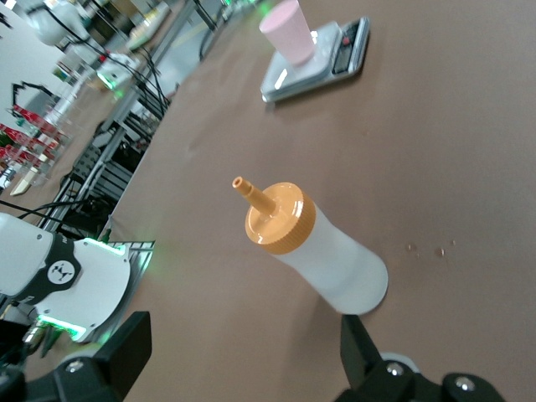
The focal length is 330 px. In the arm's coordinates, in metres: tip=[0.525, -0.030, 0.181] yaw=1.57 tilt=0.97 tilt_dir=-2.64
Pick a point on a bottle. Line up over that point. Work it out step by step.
Bottle: pixel (287, 225)
Going straight down, the gripper lands at: (379, 380)
Offset right in the image ≈ 0.009 m (measured in the arm's xy plane; from this camera angle, the point appears left of the landing spot)
Offset up in the image ≈ 0.071 m
Image right, in the arm's axes = (cos(yaw), sin(yaw)) = (cos(1.57), sin(1.57)) = (0.001, 1.000)
Image up, in the arm's axes = (-sin(yaw), cos(yaw)) = (-1.000, 0.001)
Move = offset right × image right + offset up × image up = 0.009 × (0.001, 1.000) + 0.071 × (-1.000, 0.001) = (-0.071, 0.009) m
Goal = tip + move = (0.525, -0.030) + (-0.071, 0.009) = (0.454, -0.021) m
Distance to move = √((-0.071)² + 0.009²) = 0.072 m
Already lined up (within 0.02 m)? 0.072 ≥ 0.02, so no
